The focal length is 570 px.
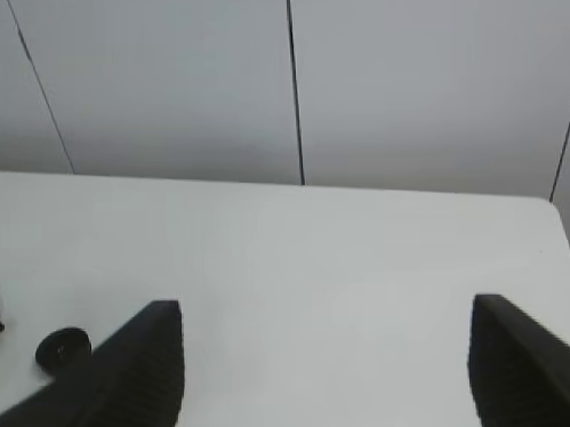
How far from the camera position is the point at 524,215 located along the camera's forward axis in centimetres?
64.6

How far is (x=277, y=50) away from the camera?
0.612 metres

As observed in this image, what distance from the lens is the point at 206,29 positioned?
607 millimetres

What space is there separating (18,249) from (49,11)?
0.256 m

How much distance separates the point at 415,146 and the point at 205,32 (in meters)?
0.275

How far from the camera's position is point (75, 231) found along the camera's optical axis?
0.651 metres

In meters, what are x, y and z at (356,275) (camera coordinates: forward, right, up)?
(0.582, 0.073, -0.063)

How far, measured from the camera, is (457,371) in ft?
0.320

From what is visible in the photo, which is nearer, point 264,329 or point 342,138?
point 264,329

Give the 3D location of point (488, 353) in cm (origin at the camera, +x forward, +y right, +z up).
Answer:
(9.1, 3.2, -2.2)

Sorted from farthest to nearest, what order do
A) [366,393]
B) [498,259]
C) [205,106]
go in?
[205,106]
[498,259]
[366,393]

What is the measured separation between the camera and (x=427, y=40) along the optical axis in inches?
22.90

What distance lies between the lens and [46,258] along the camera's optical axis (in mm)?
623

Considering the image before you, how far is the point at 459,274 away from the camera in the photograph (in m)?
0.580

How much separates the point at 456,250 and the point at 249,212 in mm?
233

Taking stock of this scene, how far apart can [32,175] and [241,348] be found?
1.231 ft

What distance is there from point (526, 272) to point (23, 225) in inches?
21.47

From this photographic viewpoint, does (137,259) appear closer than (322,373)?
No

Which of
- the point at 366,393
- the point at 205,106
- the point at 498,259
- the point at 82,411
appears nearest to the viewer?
the point at 82,411

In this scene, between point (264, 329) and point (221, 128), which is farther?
point (221, 128)

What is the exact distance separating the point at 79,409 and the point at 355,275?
0.514 meters

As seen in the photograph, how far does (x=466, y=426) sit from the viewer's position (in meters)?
0.095

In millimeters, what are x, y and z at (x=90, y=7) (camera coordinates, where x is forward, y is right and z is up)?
(610, -205, 219)
